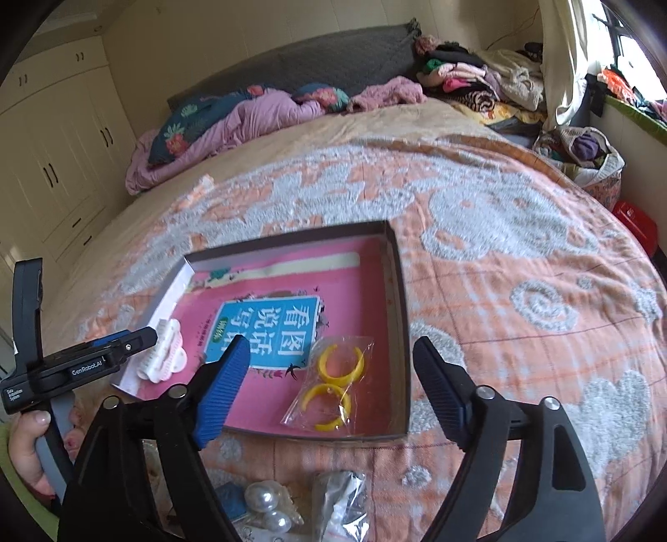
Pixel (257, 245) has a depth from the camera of 32.6 centimeters.
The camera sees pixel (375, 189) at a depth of 42.1 centimeters.
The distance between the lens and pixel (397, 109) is 98.8 centimeters.
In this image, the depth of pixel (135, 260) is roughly 49.3 centimeters.
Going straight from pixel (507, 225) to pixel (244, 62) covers 220.8 centimeters.
